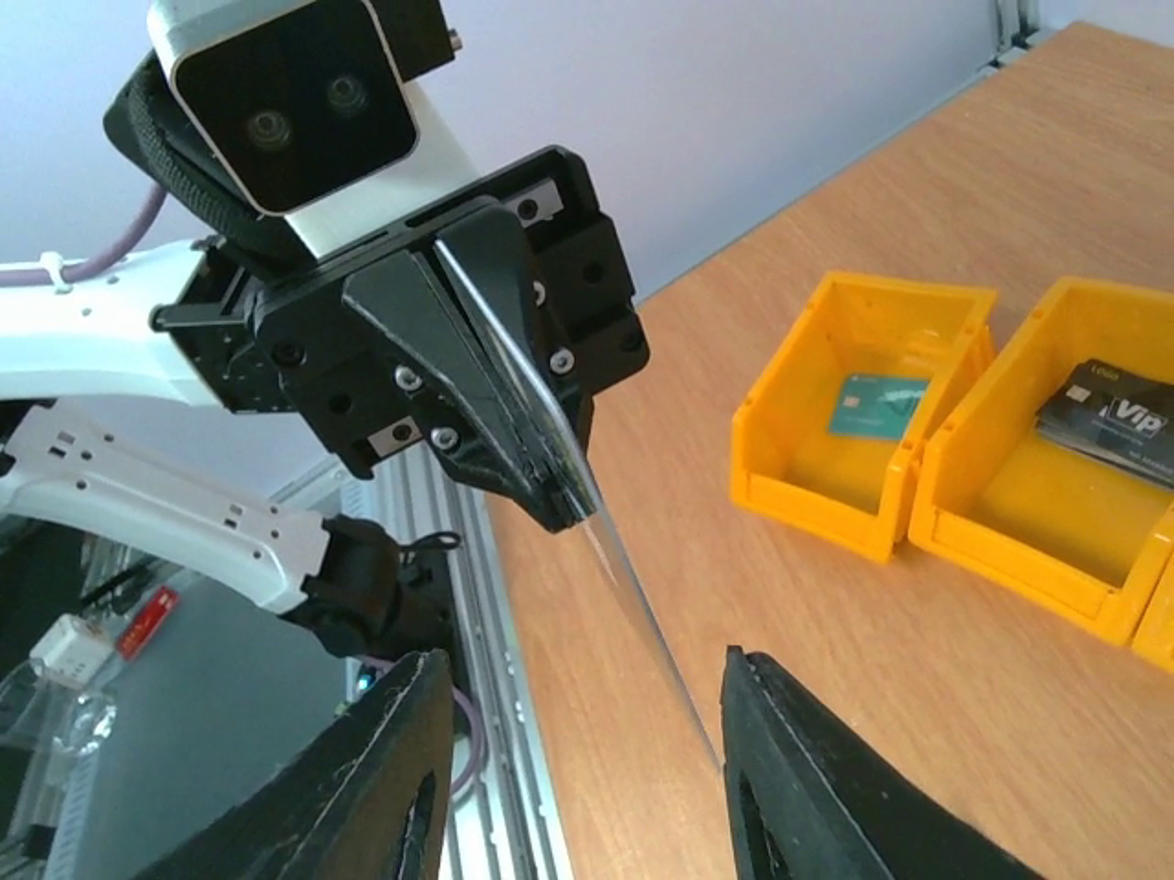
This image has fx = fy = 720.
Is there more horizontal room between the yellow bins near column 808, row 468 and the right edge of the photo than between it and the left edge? No.
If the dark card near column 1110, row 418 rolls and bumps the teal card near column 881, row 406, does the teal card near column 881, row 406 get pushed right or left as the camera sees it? Left.
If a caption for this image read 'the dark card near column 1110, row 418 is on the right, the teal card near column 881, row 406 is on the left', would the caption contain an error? No.
